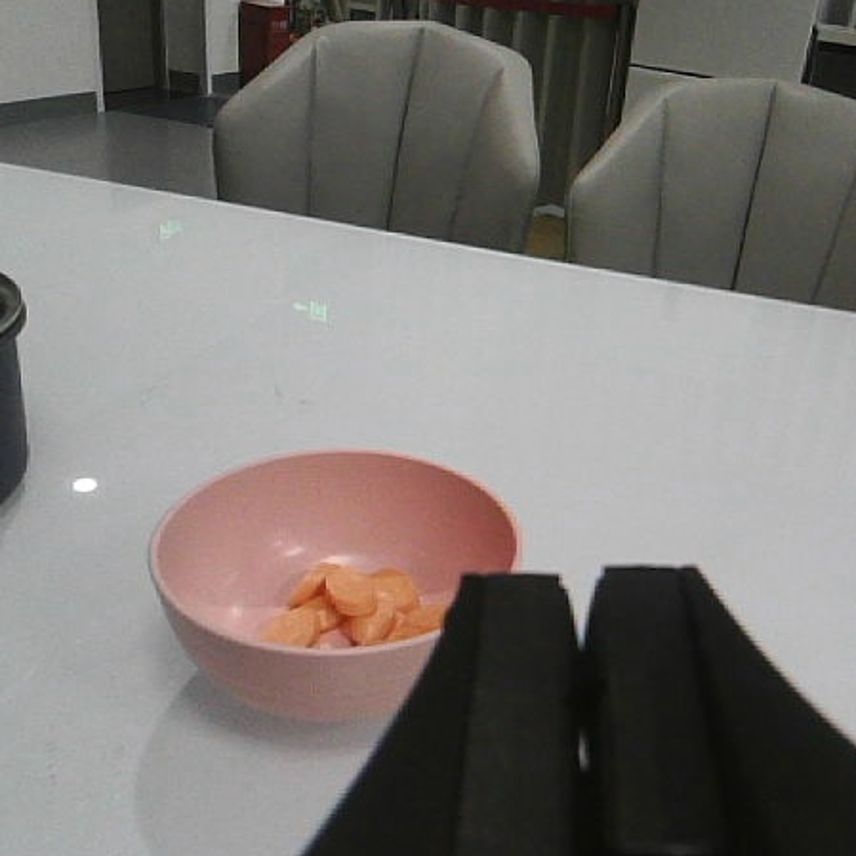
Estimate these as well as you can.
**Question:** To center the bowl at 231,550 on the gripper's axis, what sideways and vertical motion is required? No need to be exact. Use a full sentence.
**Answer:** To line the gripper up with the bowl at 231,550 in its own frame, it should move 137mm left and 125mm down.

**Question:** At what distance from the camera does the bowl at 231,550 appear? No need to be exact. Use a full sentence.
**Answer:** In this image, the depth of the bowl at 231,550 is roughly 380mm.

